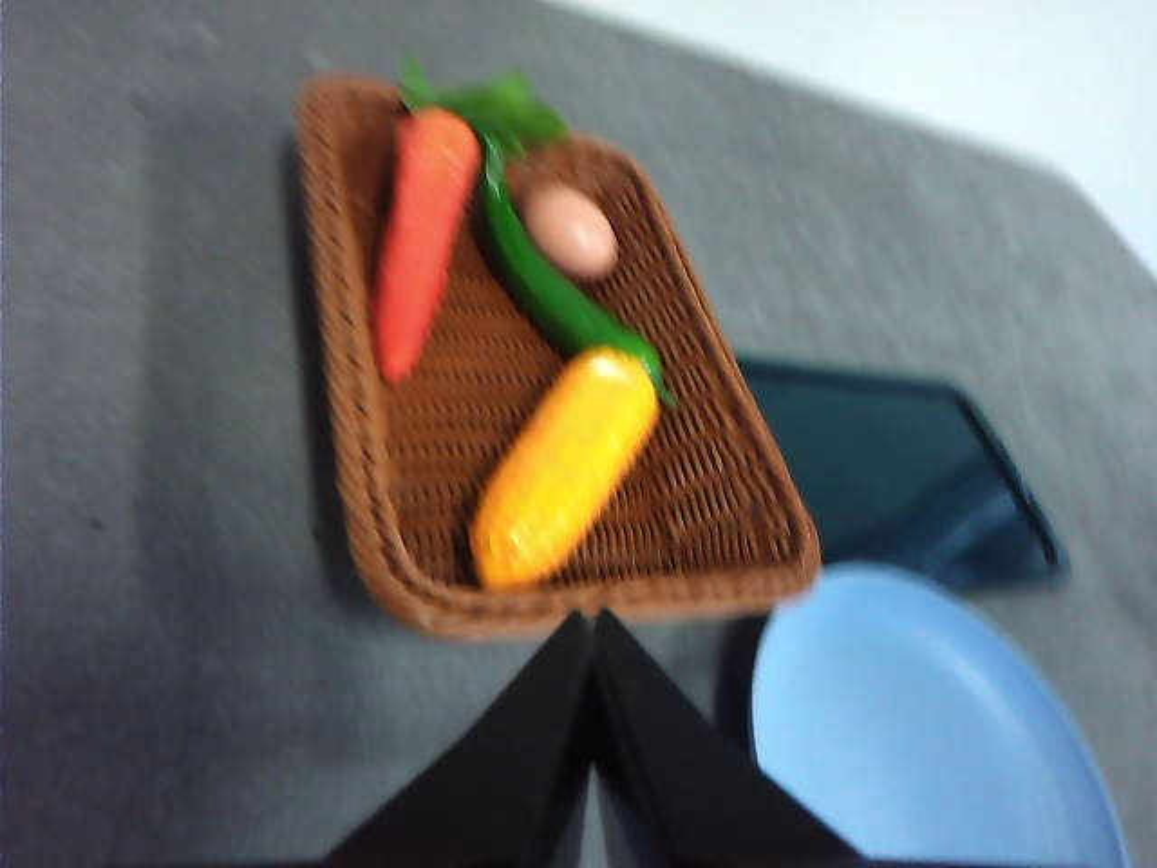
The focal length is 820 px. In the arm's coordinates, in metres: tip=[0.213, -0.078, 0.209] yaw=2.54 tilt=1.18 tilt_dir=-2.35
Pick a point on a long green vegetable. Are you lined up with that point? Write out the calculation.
Long green vegetable: at (543, 299)
Where the gripper would land if it went straight down: below the picture
Gap right in the picture ≈ 0.032 m
Gap up in the picture ≈ 0.282 m
Picture right, in the arm's axes = (cos(yaw), sin(yaw)) = (cos(2.54), sin(2.54)) = (-0.824, 0.566)
Picture up, in the arm's axes = (-sin(yaw), cos(yaw)) = (-0.566, -0.824)
Move = gap right × picture right + gap up × picture up = 0.032 × (-0.824, 0.566) + 0.282 × (-0.566, -0.824) = (-0.186, -0.214) m
New position = tip + move = (0.213, -0.078) + (-0.186, -0.214) = (0.027, -0.292) m
Length of the move = √((-0.186)² + (-0.214)²) = 0.284 m
Lined up (within 0.02 m)? 0.284 ≥ 0.02, so no
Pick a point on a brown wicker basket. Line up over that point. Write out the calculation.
Brown wicker basket: at (709, 492)
Where the gripper would land if it went straight down: below the picture
Gap right in the picture ≈ 0.122 m
Gap up in the picture ≈ 0.186 m
Picture right, in the arm's axes = (cos(yaw), sin(yaw)) = (cos(2.54), sin(2.54)) = (-0.824, 0.566)
Picture up, in the arm's axes = (-sin(yaw), cos(yaw)) = (-0.566, -0.824)
Move = gap right × picture right + gap up × picture up = 0.122 × (-0.824, 0.566) + 0.186 × (-0.566, -0.824) = (-0.206, -0.084) m
New position = tip + move = (0.213, -0.078) + (-0.206, -0.084) = (0.007, -0.162) m
Length of the move = √((-0.206)² + (-0.084)²) = 0.222 m
Lined up before the move (within 0.02 m)? 0.222 ≥ 0.02, so no
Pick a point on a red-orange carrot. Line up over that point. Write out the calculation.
Red-orange carrot: at (420, 234)
Where the gripper would land if it went straight down: below the picture
Gap right in the picture ≈ -0.037 m
Gap up in the picture ≈ 0.271 m
Picture right, in the arm's axes = (cos(yaw), sin(yaw)) = (cos(2.54), sin(2.54)) = (-0.824, 0.566)
Picture up, in the arm's axes = (-sin(yaw), cos(yaw)) = (-0.566, -0.824)
Move = gap right × picture right + gap up × picture up = -0.037 × (-0.824, 0.566) + 0.271 × (-0.566, -0.824) = (-0.123, -0.244) m
New position = tip + move = (0.213, -0.078) + (-0.123, -0.244) = (0.090, -0.322) m
Length of the move = √((-0.123)² + (-0.244)²) = 0.273 m
Lined up before the move (within 0.02 m)? 0.273 ≥ 0.02, so no
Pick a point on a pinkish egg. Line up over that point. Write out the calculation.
Pinkish egg: at (572, 230)
Where the gripper would land if it went straight down: below the picture
Gap right in the picture ≈ 0.040 m
Gap up in the picture ≈ 0.328 m
Picture right, in the arm's axes = (cos(yaw), sin(yaw)) = (cos(2.54), sin(2.54)) = (-0.824, 0.566)
Picture up, in the arm's axes = (-sin(yaw), cos(yaw)) = (-0.566, -0.824)
Move = gap right × picture right + gap up × picture up = 0.040 × (-0.824, 0.566) + 0.328 × (-0.566, -0.824) = (-0.219, -0.248) m
New position = tip + move = (0.213, -0.078) + (-0.219, -0.248) = (-0.006, -0.326) m
Length of the move = √((-0.219)² + (-0.248)²) = 0.331 m
Lined up before the move (within 0.02 m)? 0.331 ≥ 0.02, so no
